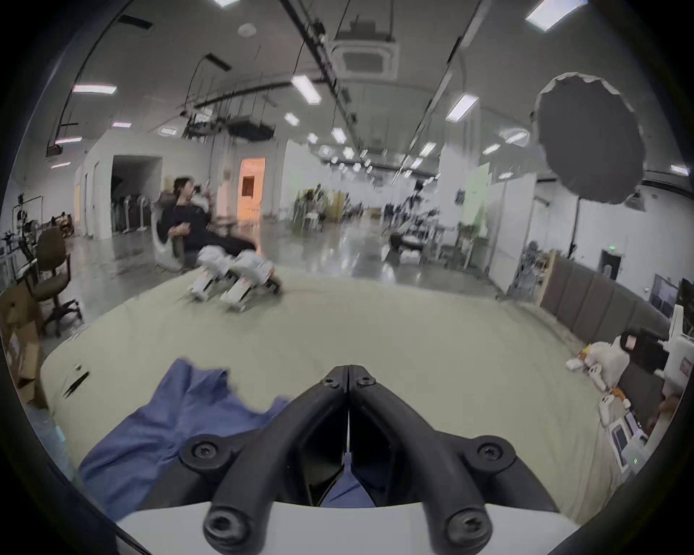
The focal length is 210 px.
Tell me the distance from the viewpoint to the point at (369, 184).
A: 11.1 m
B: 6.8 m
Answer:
B: 6.8 m
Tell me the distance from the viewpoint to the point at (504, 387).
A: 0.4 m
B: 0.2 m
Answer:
A: 0.4 m
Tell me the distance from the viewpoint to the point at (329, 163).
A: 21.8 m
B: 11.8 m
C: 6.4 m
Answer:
C: 6.4 m
